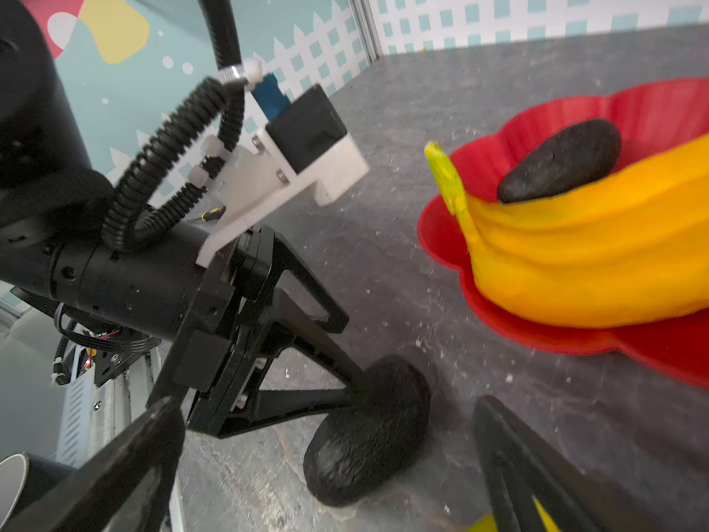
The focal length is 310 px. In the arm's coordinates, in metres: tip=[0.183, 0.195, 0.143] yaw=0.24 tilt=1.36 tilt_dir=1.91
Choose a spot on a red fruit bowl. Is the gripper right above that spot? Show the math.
Red fruit bowl: pixel (673, 349)
Going straight down, the gripper lands at: (427, 518)
Error right in the image ~ 0.148 m
Error up in the image ~ 0.051 m
Image right, in the arm's axes = (cos(yaw), sin(yaw)) = (cos(0.24), sin(0.24)) = (0.971, 0.238)
Image up, in the arm's axes = (-sin(yaw), cos(yaw)) = (-0.238, 0.971)
Move = error right * image right + error up * image up = 0.148 * (0.971, 0.238) + 0.051 * (-0.238, 0.971) = (0.132, 0.085) m
Goal = tip + move = (0.183, 0.195) + (0.132, 0.085) = (0.315, 0.280) m
Length of the move = sqrt(0.132**2 + 0.085**2) = 0.157 m
Lined up (within 0.02 m)? 0.157 >= 0.02, so no
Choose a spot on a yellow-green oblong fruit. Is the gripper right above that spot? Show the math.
Yellow-green oblong fruit: pixel (657, 243)
Going straight down, the gripper lands at: (427, 518)
Error right in the image ~ 0.171 m
Error up in the image ~ 0.099 m
Image right, in the arm's axes = (cos(yaw), sin(yaw)) = (cos(0.24), sin(0.24)) = (0.971, 0.238)
Image up, in the arm's axes = (-sin(yaw), cos(yaw)) = (-0.238, 0.971)
Move = error right * image right + error up * image up = 0.171 * (0.971, 0.238) + 0.099 * (-0.238, 0.971) = (0.142, 0.137) m
Goal = tip + move = (0.183, 0.195) + (0.142, 0.137) = (0.325, 0.332) m
Length of the move = sqrt(0.142**2 + 0.137**2) = 0.197 m
Lined up (within 0.02 m)? 0.197 >= 0.02, so no
